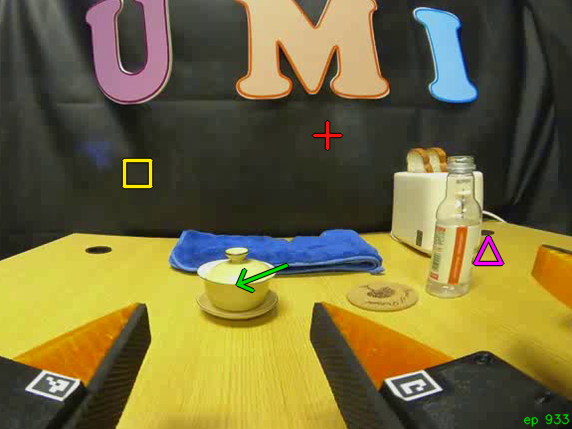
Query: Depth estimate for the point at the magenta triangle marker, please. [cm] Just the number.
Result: 52.0
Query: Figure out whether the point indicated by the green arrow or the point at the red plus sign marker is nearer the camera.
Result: point indicated by the green arrow
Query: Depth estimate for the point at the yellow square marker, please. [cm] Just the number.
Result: 62.3
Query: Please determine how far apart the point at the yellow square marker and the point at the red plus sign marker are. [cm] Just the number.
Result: 41.5
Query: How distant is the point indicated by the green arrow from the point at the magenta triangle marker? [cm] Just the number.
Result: 48.9
